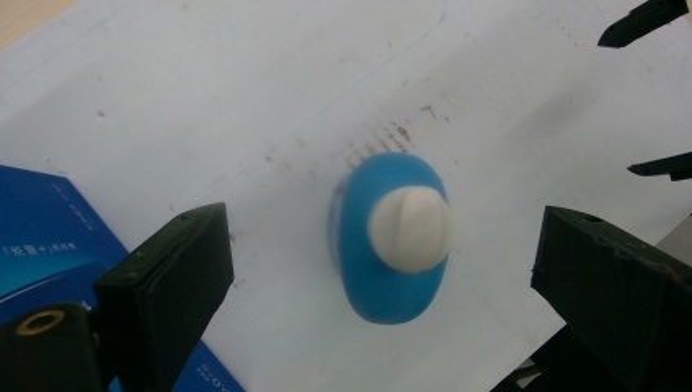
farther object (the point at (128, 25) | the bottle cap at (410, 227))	the point at (128, 25)
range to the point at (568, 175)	0.336 m
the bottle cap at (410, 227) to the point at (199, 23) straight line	0.293 m
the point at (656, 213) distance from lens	0.343 m
